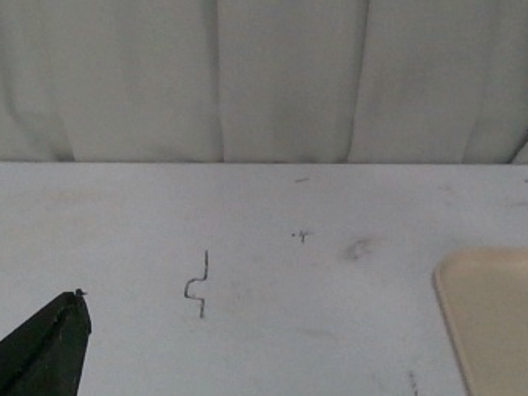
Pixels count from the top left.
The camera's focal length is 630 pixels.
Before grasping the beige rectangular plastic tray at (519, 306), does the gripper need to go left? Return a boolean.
false
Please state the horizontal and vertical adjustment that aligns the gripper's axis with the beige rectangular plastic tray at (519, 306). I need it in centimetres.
right: 16.8 centimetres, down: 24.8 centimetres
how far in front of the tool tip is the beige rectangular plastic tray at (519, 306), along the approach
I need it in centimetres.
25.5 centimetres
